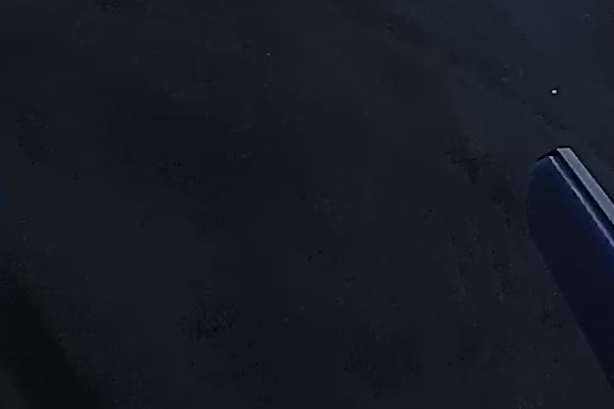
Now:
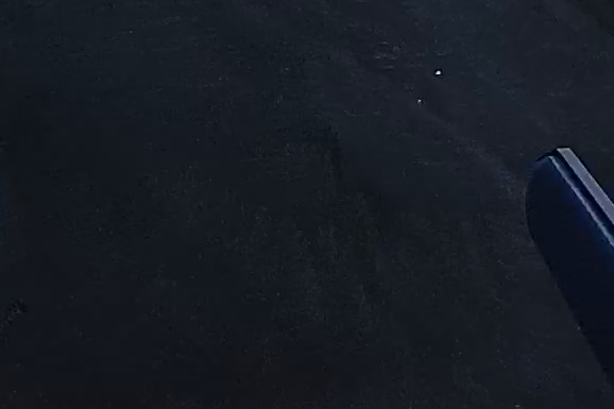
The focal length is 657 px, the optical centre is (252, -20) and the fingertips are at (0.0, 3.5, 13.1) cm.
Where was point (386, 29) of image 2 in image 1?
[507, 54]
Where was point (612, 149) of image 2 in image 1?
out of view
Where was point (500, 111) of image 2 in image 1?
[607, 120]
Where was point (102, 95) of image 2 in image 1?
[275, 133]
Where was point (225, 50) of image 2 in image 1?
[375, 85]
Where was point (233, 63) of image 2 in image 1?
[382, 96]
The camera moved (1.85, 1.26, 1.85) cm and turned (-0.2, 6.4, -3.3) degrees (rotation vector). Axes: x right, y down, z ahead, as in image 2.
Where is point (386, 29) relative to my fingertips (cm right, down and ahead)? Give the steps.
Match in image 1: (507, 54)
Lens distortion: too large to triangulate
Depth ≈ 17.9 cm
Right of the camera = (x - centre x) * depth / focal length = (386 - 252) * 17.9 / 657 = 3.7 cm
Down from the camera = (y - centre y) * depth / focal length = (29 - (-20)) * 17.9 / 657 = 1.3 cm
Offset = (right, down, depth) - fingertips = (3.7, 1.3, 17.9) - (0.0, 3.5, 13.1) = (3.7, -2.2, 4.8) cm
Is that point where the fingertips would close? no
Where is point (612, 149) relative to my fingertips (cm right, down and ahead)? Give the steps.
Match in image 1: out of view, so can't triangulate
Depth ≈ 17.4 cm
Right of the camera ≈ 11.0 cm
Down from the camera ≈ 5.2 cm
Offset = (right, down, depth) - fingertips = (11.0, 5.2, 17.4) - (0.0, 3.5, 13.1) = (11.0, 1.7, 4.3) cm
Is that point where the fingertips would close? no
